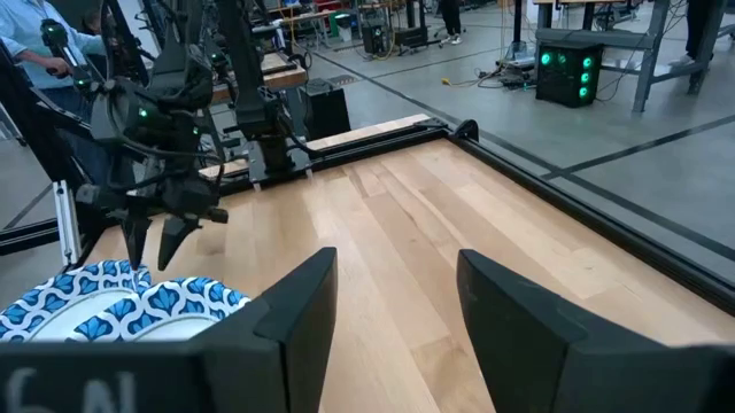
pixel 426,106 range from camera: 3955 millimeters
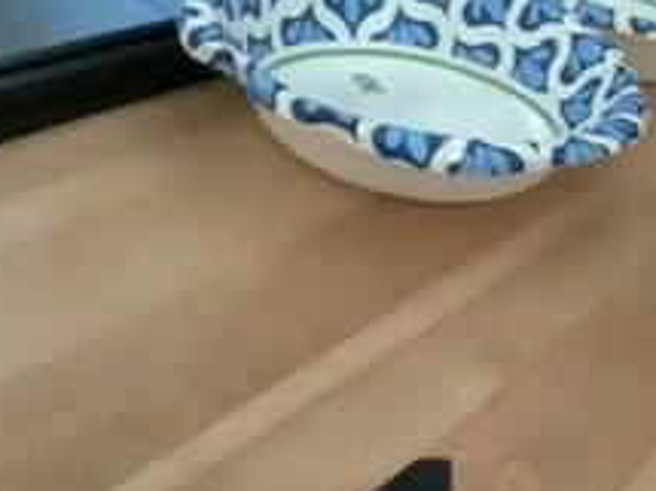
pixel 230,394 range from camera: 271 millimeters
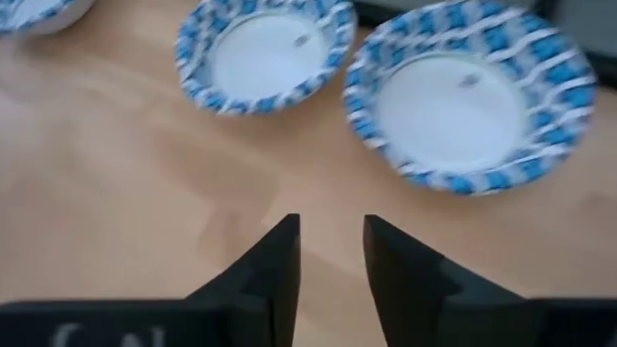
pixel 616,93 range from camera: 307 millimeters
